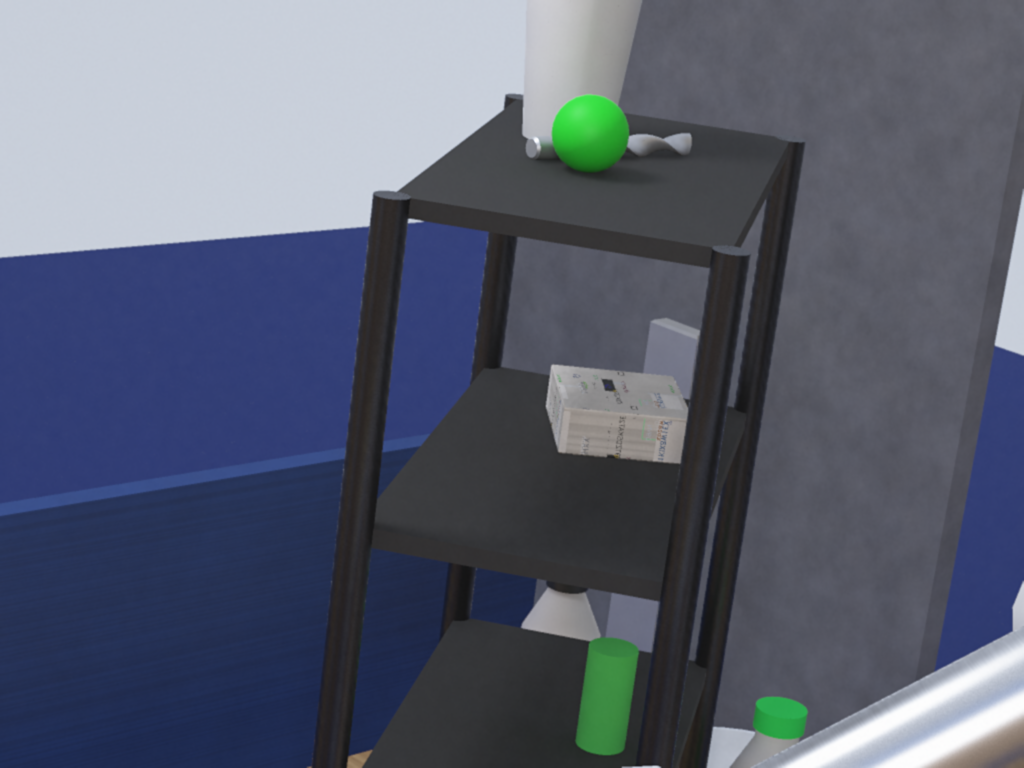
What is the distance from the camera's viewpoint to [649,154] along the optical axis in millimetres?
1321

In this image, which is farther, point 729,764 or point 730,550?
point 729,764

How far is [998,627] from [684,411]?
3.391 m

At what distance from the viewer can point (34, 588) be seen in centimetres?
163.1

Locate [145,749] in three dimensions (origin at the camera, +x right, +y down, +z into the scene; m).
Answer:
(-0.262, 0.261, 1.740)

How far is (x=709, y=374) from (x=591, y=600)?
8.833 feet

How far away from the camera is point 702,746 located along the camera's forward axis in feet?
4.992

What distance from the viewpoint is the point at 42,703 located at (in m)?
1.664

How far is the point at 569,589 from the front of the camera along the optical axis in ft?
5.559

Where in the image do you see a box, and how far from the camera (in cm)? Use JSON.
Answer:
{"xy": [616, 414], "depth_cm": 133.7}

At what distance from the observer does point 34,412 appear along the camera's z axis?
5.136 m

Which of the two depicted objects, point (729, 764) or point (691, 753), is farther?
point (729, 764)

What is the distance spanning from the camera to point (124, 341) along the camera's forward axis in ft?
18.741

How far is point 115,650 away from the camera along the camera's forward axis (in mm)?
1694

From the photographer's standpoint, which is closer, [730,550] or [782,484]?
[730,550]

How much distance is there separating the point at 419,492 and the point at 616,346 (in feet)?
8.065

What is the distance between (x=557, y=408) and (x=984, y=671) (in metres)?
0.441

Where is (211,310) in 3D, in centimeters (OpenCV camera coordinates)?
(-74.7, -18.3, 605.9)
